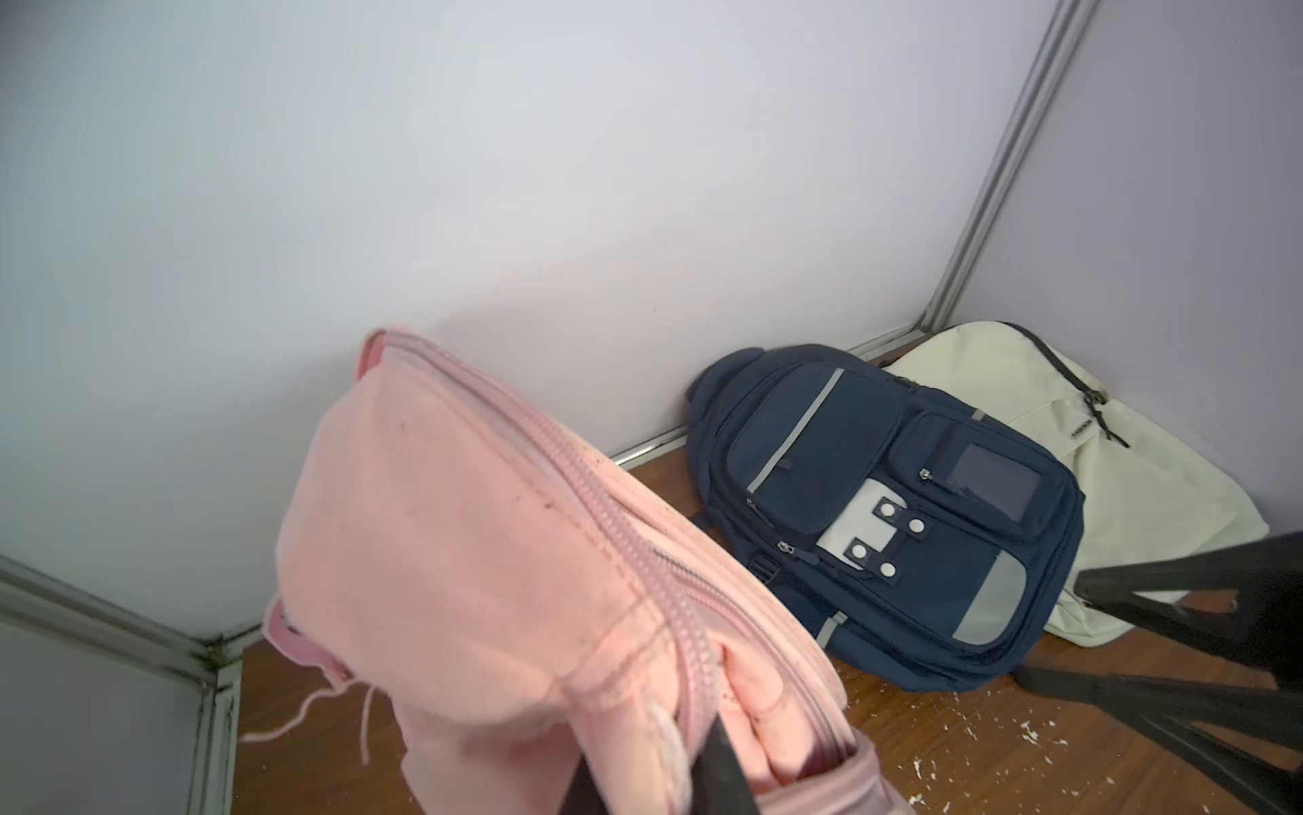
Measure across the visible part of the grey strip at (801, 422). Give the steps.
True size ≈ 20.1 cm
Edges: (749, 492), (842, 369)
Size in pixels = √((842 − 749)² + (492 − 369)²) = 154 px
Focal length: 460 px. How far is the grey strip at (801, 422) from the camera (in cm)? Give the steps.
Depth = focal length × true size ÷ size in pixels = 460 × 20.1 ÷ 154 = 60.0 cm
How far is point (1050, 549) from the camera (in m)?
0.451
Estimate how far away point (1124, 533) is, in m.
0.497
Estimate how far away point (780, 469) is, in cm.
54.6
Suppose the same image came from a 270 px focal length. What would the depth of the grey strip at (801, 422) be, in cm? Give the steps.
Depth = focal length × true size ÷ size in pixels = 270 × 20.1 ÷ 154 = 35.2 cm
